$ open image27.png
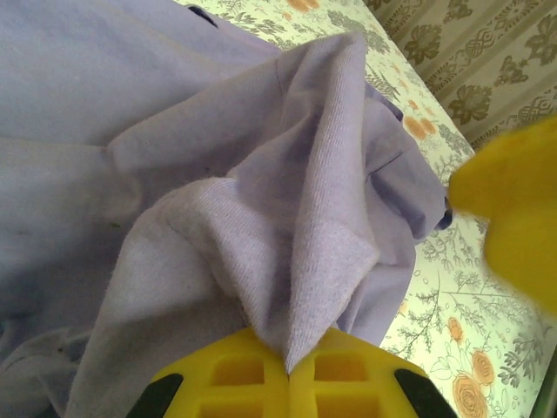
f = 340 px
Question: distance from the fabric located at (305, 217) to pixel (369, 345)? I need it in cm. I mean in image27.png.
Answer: approx. 3.1 centimeters

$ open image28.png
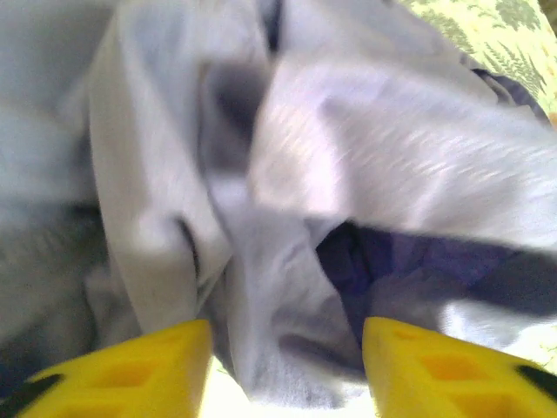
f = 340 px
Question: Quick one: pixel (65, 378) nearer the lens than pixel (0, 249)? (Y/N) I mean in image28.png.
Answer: Y

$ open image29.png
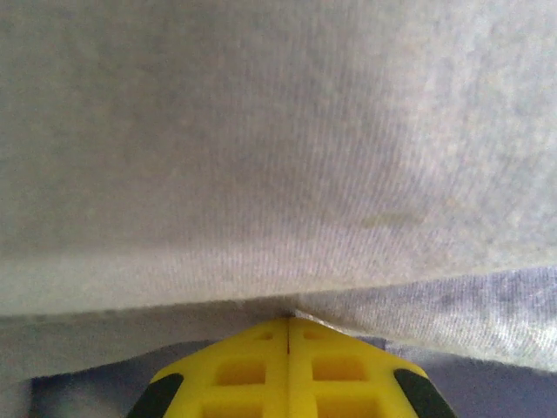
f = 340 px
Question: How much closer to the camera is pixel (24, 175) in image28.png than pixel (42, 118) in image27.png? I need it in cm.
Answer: 7.9 centimeters

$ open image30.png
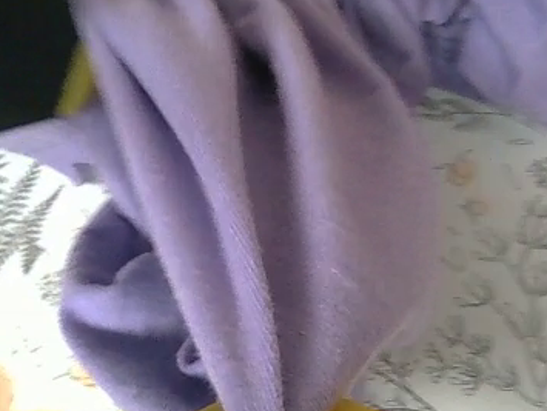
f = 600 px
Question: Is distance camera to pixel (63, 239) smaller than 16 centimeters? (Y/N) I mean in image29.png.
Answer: Y

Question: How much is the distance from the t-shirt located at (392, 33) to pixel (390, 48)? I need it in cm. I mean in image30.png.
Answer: approx. 0.9 centimeters

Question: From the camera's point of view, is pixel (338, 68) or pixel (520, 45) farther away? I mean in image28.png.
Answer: pixel (520, 45)

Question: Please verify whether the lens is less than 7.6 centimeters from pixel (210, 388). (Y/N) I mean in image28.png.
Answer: N

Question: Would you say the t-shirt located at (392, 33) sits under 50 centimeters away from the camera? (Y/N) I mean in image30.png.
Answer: Y

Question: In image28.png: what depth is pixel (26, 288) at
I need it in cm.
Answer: approx. 10.0 centimeters

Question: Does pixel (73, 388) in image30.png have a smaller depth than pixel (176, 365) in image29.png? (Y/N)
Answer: N

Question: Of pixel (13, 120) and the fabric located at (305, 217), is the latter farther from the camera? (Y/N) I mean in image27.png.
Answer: N

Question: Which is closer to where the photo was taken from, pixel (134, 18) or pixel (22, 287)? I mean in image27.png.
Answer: pixel (22, 287)

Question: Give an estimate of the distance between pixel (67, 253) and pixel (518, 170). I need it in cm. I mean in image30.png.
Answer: approx. 22.1 centimeters

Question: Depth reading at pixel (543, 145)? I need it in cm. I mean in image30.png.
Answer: approx. 28.3 centimeters

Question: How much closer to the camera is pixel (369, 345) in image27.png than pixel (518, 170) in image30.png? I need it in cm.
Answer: 20.8 centimeters

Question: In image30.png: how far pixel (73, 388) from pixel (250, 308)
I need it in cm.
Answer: approx. 21.7 centimeters

